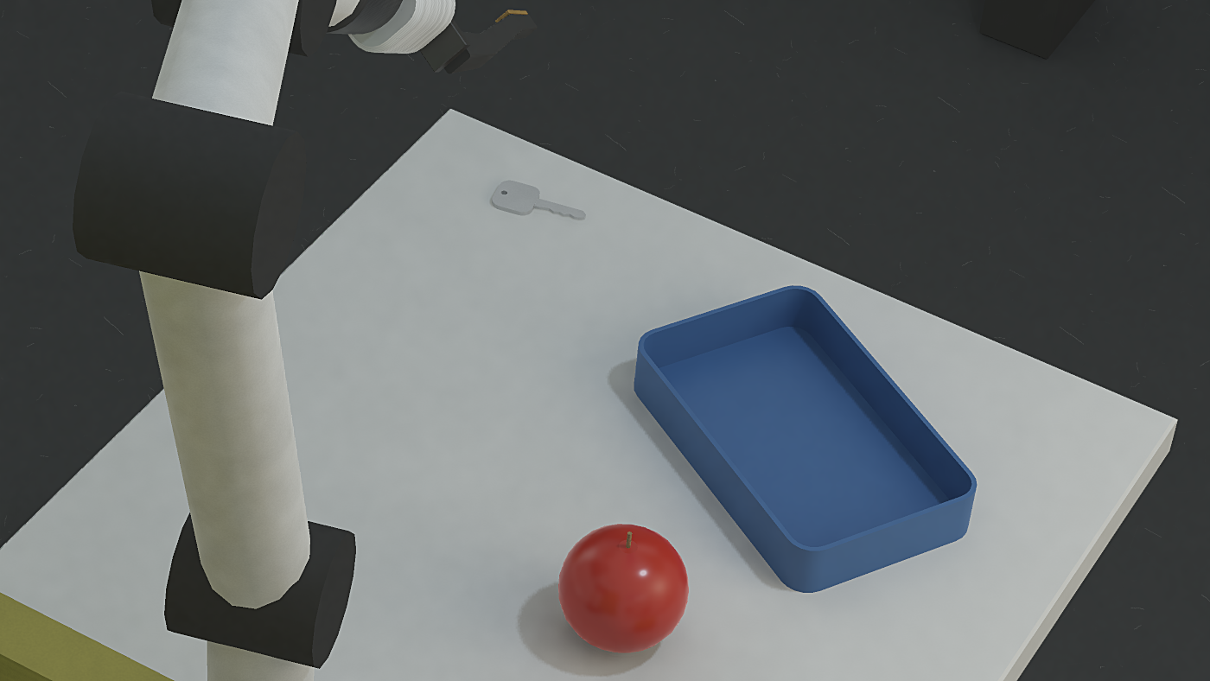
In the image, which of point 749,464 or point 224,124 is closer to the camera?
point 224,124

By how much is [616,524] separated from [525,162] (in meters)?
0.375

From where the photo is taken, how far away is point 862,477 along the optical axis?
1.950m

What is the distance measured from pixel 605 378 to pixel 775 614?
8.10 inches

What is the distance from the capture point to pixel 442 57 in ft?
5.604

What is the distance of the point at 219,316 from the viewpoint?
1347 millimetres

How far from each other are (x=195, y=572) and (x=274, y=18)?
0.880 feet

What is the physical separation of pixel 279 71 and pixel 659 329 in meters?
0.583

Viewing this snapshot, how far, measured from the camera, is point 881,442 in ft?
6.470

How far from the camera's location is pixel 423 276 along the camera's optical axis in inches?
80.85

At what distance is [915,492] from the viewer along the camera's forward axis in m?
1.944

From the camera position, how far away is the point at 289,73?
124.39 inches

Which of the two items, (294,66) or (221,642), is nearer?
(221,642)

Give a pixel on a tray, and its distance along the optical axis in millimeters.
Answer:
[804,438], 1970 millimeters

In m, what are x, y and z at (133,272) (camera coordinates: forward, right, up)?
(2.941, -0.409, 0.059)

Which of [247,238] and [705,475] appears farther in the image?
[705,475]

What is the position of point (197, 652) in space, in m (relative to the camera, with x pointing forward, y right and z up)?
(1.818, -0.219, -0.167)

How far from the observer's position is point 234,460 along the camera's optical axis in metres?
1.443
